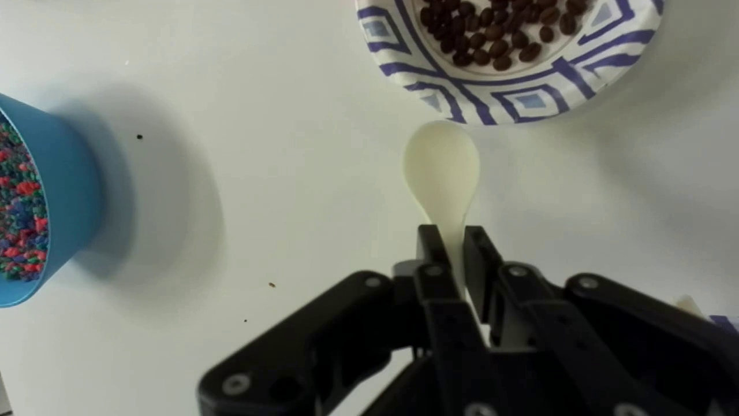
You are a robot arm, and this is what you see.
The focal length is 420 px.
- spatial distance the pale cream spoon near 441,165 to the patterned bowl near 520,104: 56 millimeters.
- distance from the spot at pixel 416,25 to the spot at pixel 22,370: 529 millimeters.
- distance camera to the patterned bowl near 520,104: 215 millimeters.
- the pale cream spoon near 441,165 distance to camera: 199 millimeters.
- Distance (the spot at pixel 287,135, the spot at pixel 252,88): 40 millimeters.
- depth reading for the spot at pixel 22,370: 452 millimeters.
